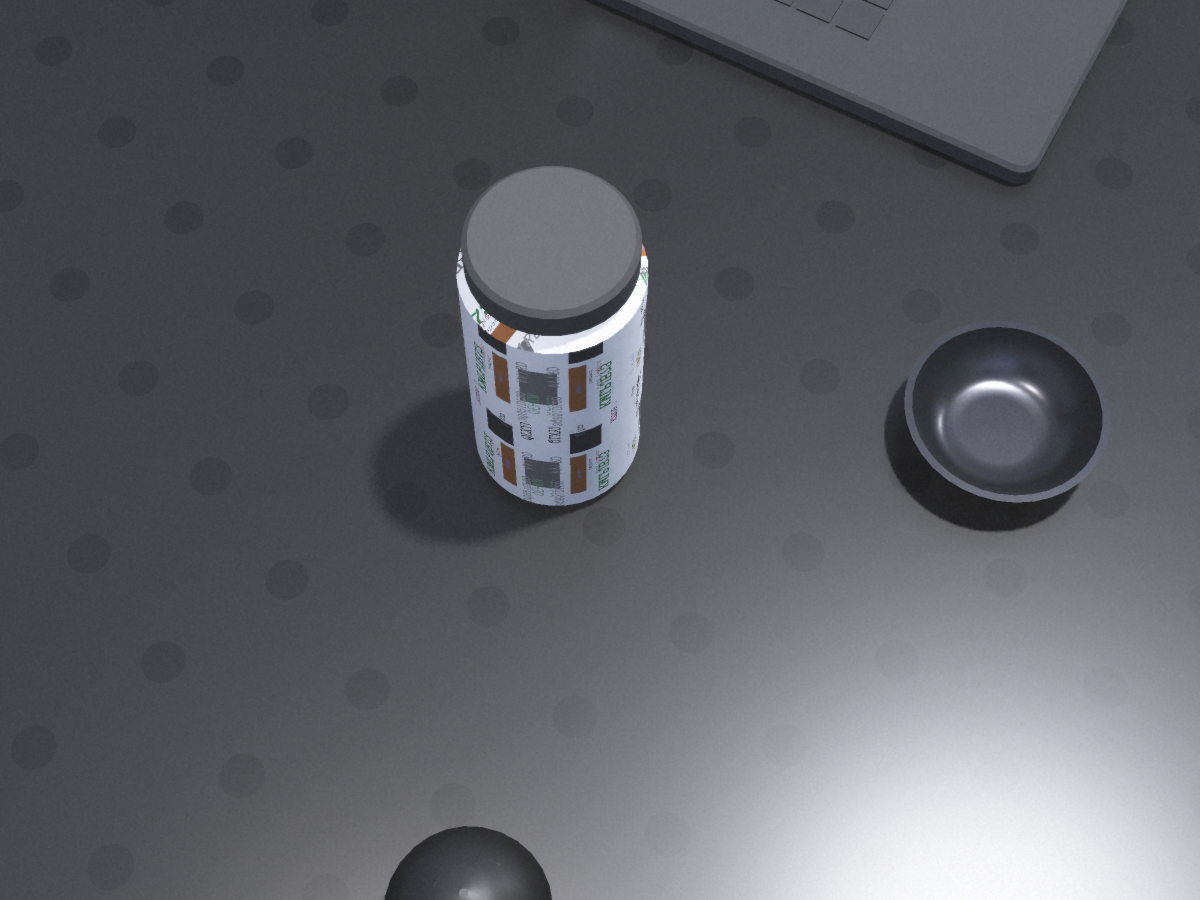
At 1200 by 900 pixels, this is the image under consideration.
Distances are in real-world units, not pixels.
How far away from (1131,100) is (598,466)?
0.996 ft

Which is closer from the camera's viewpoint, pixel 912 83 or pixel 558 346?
pixel 558 346

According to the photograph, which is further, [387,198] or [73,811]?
[387,198]

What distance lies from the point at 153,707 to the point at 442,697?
10.6 centimetres

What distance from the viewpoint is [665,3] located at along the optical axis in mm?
812

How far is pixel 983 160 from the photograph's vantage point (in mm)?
780

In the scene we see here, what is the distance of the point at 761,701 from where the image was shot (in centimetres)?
68.2

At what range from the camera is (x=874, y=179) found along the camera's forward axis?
78.6 cm

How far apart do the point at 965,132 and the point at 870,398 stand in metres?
0.13

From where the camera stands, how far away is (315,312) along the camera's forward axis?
75.5 centimetres

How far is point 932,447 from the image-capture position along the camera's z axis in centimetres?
71.7

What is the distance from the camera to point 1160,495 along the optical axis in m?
0.72

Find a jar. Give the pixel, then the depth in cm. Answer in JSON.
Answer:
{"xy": [554, 332], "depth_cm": 59.7}

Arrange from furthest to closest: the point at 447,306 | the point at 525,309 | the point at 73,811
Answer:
the point at 447,306 > the point at 73,811 > the point at 525,309

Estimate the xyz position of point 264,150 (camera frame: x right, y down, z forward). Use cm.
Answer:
(-14.3, -12.8, 79.0)

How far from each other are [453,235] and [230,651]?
0.654 feet

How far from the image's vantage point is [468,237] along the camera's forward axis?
1.969 feet

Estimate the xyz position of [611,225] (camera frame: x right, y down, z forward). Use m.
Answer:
(0.004, -0.073, 0.602)
